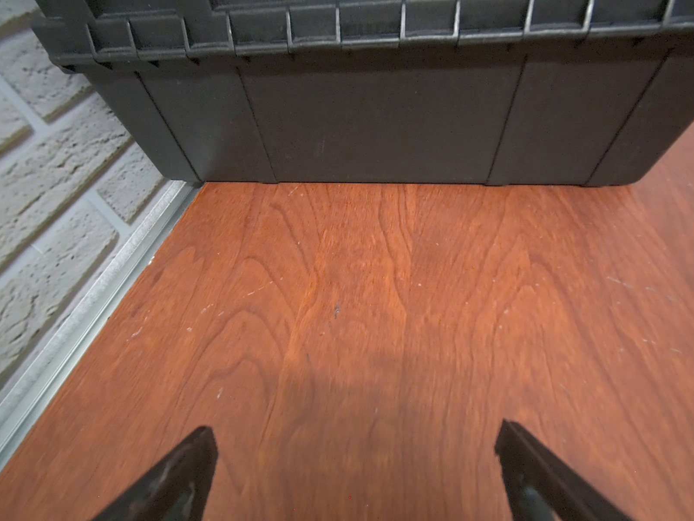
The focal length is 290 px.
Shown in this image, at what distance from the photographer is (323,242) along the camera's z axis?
0.222 meters

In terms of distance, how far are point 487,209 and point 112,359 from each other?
0.902ft

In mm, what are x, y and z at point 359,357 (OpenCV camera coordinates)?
(8, 52, 166)

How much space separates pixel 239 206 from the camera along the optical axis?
0.258 m

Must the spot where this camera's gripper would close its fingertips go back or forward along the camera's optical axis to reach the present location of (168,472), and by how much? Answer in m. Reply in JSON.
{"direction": "back", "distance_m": 0.021}

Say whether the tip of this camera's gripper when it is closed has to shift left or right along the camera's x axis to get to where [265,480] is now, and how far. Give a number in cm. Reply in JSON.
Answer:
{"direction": "left", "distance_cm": 4.3}

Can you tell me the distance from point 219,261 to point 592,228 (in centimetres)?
27.2

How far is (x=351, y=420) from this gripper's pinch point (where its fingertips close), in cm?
5.8

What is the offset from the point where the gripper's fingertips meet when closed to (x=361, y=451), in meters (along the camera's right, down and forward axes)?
(0.002, 0.033, 0.044)

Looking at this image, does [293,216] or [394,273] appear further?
[293,216]

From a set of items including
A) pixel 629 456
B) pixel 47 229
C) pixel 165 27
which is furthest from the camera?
pixel 47 229

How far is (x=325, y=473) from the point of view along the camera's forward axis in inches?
5.31

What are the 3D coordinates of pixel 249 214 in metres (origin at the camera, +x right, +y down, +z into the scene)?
(-0.081, -0.035, 0.251)

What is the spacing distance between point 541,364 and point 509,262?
0.065 m

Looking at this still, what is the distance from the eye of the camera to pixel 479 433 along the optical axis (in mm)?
136

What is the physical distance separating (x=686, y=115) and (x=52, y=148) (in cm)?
43.8

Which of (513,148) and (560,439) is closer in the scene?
(560,439)

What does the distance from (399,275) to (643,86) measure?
0.563 feet

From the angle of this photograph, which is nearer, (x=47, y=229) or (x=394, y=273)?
(x=394, y=273)

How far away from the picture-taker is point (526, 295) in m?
0.176

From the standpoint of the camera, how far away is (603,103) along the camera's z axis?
0.559 ft

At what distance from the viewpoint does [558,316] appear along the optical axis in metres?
0.165

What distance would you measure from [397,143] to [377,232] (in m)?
0.063

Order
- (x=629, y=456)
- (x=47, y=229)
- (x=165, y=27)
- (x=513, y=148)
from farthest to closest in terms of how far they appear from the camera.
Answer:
(x=47, y=229), (x=513, y=148), (x=165, y=27), (x=629, y=456)

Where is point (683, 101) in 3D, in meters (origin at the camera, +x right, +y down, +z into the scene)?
(0.196, -0.086, 0.163)

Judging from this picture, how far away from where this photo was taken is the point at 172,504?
7.2cm

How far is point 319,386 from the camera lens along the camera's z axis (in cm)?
16.0
